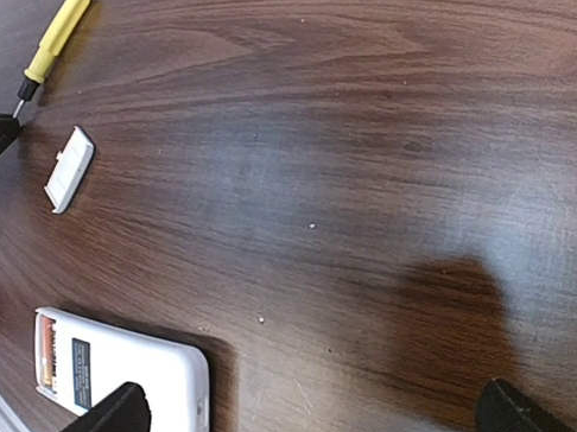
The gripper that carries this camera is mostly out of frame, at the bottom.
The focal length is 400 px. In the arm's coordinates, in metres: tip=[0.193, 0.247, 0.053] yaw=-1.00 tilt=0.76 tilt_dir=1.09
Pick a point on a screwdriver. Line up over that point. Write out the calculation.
Screwdriver: at (73, 8)
Going straight down, the gripper lands at: (369, 375)
Error right in the image ≈ -0.212 m
Error up in the image ≈ 0.236 m
Image right, in the arm's axes = (cos(yaw), sin(yaw)) = (cos(-1.00), sin(-1.00)) = (0.540, -0.841)
Image up, in the arm's axes = (-sin(yaw), cos(yaw)) = (0.841, 0.540)
Move = error right * image right + error up * image up = -0.212 * (0.540, -0.841) + 0.236 * (0.841, 0.540) = (0.084, 0.306) m
New position = tip + move = (0.193, 0.247) + (0.084, 0.306) = (0.277, 0.553) m
Length of the move = sqrt(0.084^2 + 0.306^2) = 0.317 m
Lined up already (within 0.02 m)? 0.317 >= 0.02, so no
